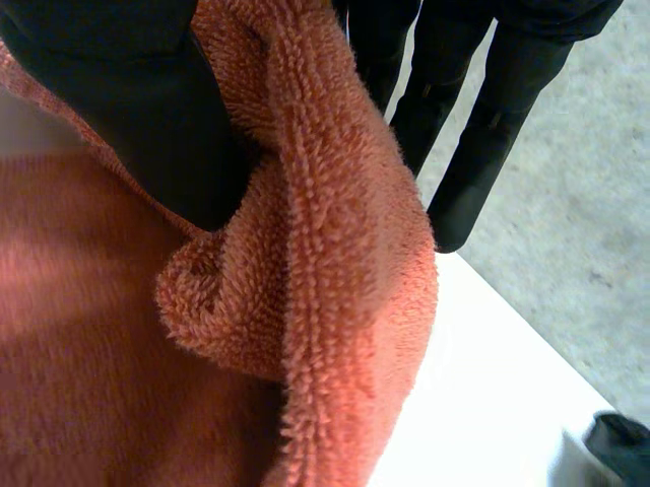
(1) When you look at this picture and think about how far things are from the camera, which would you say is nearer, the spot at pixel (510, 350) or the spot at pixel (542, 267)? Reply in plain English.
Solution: Checking the spot at pixel (510, 350) against the spot at pixel (542, 267), the one with less depth is the spot at pixel (510, 350).
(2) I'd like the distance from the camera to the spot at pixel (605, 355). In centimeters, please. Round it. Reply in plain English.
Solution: The spot at pixel (605, 355) lies at roughly 53 cm from the camera.
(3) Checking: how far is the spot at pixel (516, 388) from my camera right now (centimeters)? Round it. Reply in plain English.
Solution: The distance between the lens and the spot at pixel (516, 388) is 34 cm.
